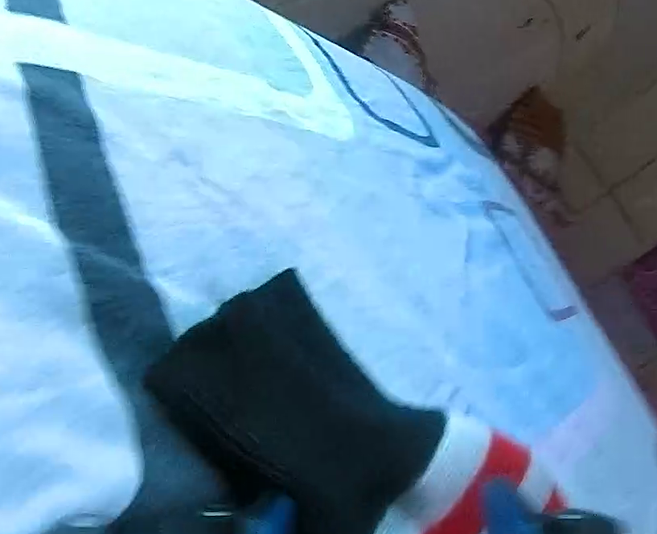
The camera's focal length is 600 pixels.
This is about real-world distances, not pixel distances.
Now find how far the spot at pixel (235, 478) is from the spot at pixel (381, 223). Use a full sentence. -> A straight line from the spot at pixel (381, 223) to the spot at pixel (235, 478) would be 17.6 cm long.
Now find how far the spot at pixel (166, 372) is from the spot at pixel (408, 195). Use a full sentence. -> A straight line from the spot at pixel (408, 195) to the spot at pixel (166, 372) would be 22.4 cm long.
Now find how far the spot at pixel (579, 225) is from the spot at pixel (304, 96). Use a full sentence. -> A straight line from the spot at pixel (304, 96) to the spot at pixel (579, 225) would be 239.3 cm long.
The spot at pixel (235, 478) or the spot at pixel (304, 96), which one's closer? Use a full sentence. -> When the spot at pixel (304, 96) and the spot at pixel (235, 478) are compared by distance to the camera, the closer is the spot at pixel (235, 478).
What's the camera's distance to the spot at pixel (579, 225)? Use a full sentence. -> The distance between the lens and the spot at pixel (579, 225) is 244.2 cm.
How far does the camera sit from the spot at pixel (578, 153)? Use a full sentence. -> Relative to the camera, the spot at pixel (578, 153) sits at a depth of 241.9 cm.
How far away from the viewer does the spot at pixel (166, 372) sit? Use a full sentence. -> The spot at pixel (166, 372) appears at a camera distance of 14.5 cm.
